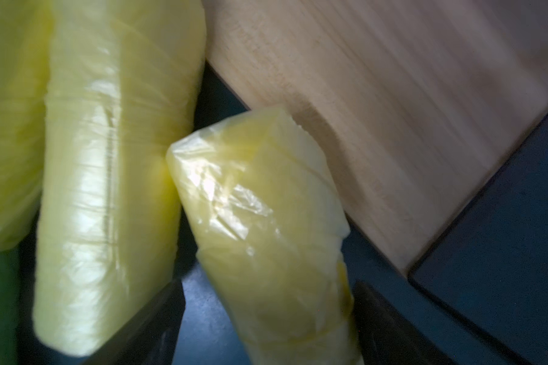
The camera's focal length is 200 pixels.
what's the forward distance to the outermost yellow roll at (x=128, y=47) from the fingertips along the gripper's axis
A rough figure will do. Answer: The outermost yellow roll at (x=128, y=47) is 2 centimeters ahead.
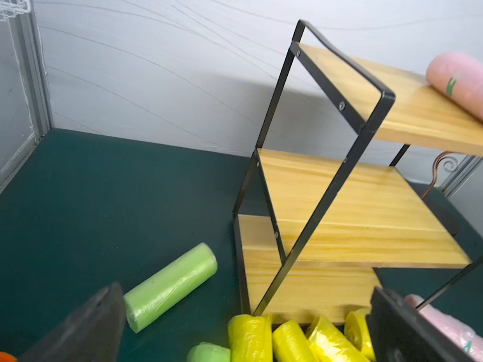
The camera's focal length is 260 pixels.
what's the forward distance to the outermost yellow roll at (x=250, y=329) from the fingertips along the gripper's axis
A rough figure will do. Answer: The outermost yellow roll at (x=250, y=329) is 15 centimeters ahead.
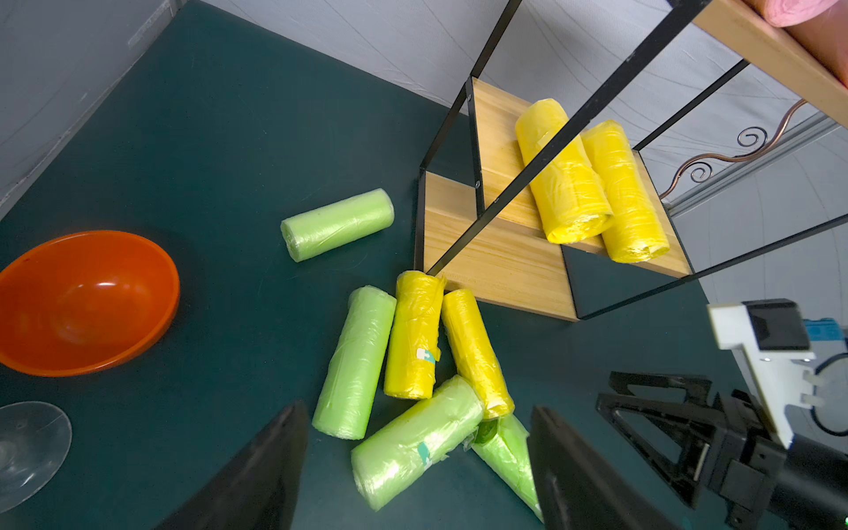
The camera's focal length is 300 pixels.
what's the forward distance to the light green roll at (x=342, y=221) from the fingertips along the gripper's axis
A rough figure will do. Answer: The light green roll at (x=342, y=221) is 28 centimeters ahead.
